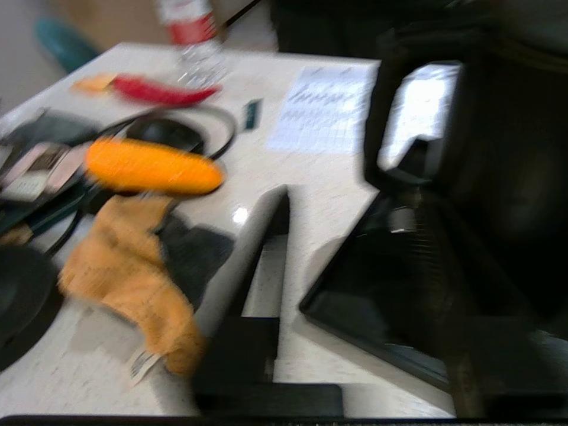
The distance from the camera to the orange cloth @ [130, 278] is 11.4 inches.
The direct distance between the point at [550, 52] and the orange cloth @ [130, 278] works out to 11.4 inches.
The z-distance from the camera to the point at [207, 258] is 13.6 inches.
Measured point to point, the point at [54, 398] and the point at [231, 187] are 9.3 inches apart.
